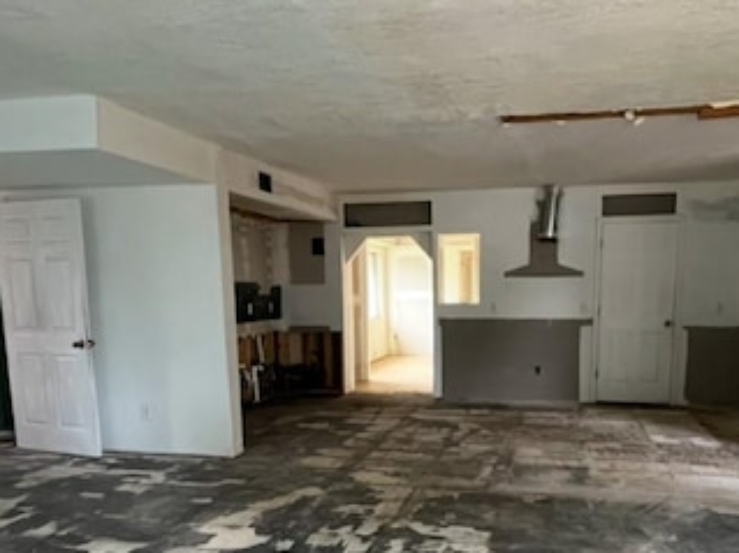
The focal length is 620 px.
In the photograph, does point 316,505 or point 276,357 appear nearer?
point 316,505

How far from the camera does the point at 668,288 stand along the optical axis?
6719 mm

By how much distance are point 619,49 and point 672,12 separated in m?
0.41

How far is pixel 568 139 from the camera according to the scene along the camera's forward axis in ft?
15.5

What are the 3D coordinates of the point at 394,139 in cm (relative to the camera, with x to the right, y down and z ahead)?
(23, -97, 487)

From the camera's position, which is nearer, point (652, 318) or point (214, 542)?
point (214, 542)

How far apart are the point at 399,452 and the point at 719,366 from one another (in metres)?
4.01

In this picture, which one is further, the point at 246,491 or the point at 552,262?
the point at 552,262

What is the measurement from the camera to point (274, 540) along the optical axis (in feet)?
10.6

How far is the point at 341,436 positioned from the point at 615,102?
3542 millimetres

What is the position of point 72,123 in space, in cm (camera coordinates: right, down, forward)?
(-163, -81, 392)

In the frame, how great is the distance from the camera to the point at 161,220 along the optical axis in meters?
5.21

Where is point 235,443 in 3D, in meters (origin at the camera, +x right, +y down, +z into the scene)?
(-1.07, 1.39, 5.08)

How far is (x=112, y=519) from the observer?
3680 mm

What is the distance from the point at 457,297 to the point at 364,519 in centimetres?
464

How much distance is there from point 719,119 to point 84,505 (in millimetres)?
4713

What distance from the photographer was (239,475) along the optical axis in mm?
4475

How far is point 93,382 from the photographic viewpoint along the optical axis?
521 cm

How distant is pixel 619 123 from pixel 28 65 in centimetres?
339

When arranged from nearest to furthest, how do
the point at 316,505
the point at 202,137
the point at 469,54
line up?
the point at 469,54 < the point at 316,505 < the point at 202,137

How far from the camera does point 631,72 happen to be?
3.25 metres

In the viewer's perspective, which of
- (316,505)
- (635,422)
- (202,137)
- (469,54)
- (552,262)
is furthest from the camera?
(552,262)

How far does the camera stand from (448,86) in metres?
3.56
